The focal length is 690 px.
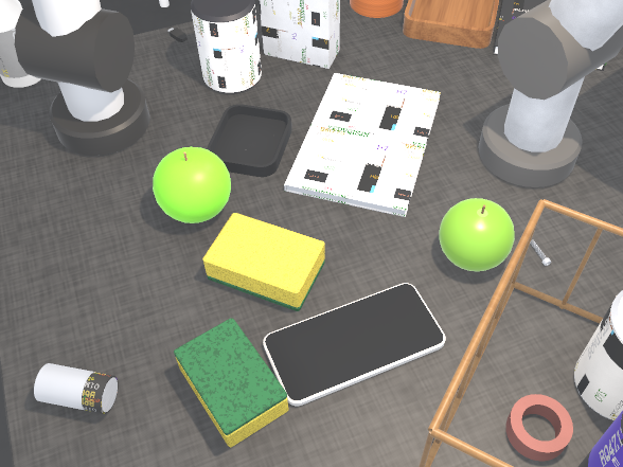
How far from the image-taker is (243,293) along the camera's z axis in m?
0.677

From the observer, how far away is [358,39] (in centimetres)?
92.7

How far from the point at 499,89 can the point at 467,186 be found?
174 millimetres

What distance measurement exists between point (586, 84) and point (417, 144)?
251 mm

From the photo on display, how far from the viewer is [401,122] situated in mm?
810

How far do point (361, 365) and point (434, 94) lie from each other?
1.241ft

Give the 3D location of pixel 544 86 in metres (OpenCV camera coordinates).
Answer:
(0.221, -0.140, 0.654)

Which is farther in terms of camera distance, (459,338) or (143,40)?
(143,40)

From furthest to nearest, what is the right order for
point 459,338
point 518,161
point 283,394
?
point 518,161
point 459,338
point 283,394

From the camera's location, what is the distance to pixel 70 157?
2.623ft

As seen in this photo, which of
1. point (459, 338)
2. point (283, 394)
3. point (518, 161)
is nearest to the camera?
point (283, 394)

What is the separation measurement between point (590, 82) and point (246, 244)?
0.499m

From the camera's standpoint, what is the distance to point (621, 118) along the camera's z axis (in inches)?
32.37

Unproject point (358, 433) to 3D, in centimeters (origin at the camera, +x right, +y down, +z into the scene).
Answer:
(4.0, 17.0, 58.5)

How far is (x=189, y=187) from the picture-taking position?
68.0 cm

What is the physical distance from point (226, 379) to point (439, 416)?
201 millimetres

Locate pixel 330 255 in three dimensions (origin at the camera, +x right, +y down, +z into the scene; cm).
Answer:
(1.9, 2.3, 70.4)

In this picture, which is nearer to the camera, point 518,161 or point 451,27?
point 518,161

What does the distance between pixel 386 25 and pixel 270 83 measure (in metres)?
0.193

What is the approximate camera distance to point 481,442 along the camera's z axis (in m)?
0.578

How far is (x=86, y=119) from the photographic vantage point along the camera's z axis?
2.568 ft

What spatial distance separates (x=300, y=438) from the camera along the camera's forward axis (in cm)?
58.4
